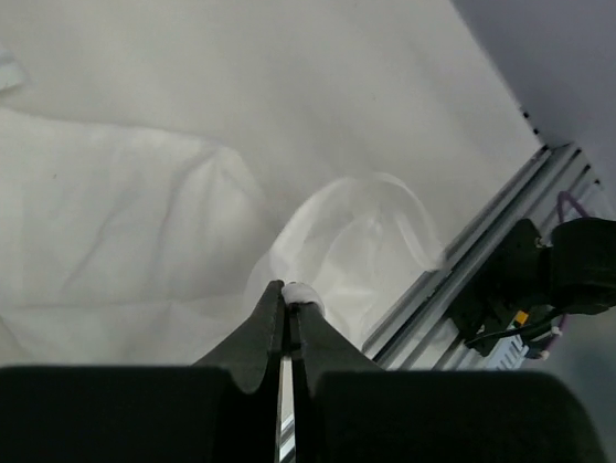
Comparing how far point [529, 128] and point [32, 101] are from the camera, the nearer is point [32, 101].
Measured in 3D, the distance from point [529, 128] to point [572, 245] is eleven inches.
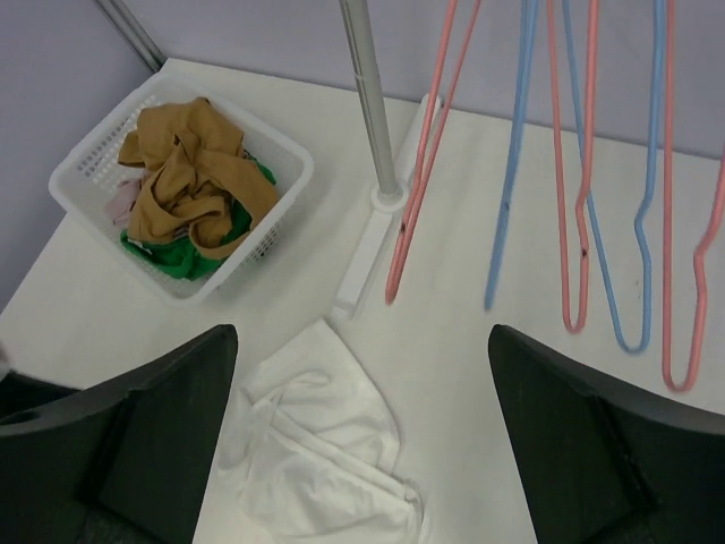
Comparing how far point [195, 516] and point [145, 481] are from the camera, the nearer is point [145, 481].
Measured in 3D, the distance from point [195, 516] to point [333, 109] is twenty-eight inches.
